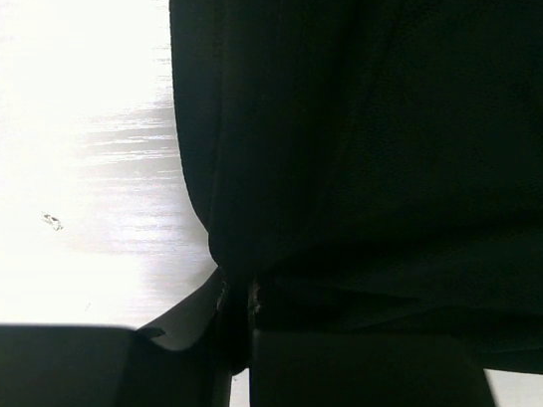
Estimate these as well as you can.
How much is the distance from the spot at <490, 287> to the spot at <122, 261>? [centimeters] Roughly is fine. The distance separating the spot at <490, 287> and the spot at <122, 261> is roughly 14 cm.
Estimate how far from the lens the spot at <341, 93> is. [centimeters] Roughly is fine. The depth of the spot at <341, 93> is 12 cm.
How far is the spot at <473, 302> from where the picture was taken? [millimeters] From the viewpoint of this photo, the spot at <473, 302> is 152 mm away.
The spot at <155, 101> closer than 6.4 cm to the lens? no
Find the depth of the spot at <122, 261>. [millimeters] In camera coordinates, the spot at <122, 261> has a depth of 148 mm.
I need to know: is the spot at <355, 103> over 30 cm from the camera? no
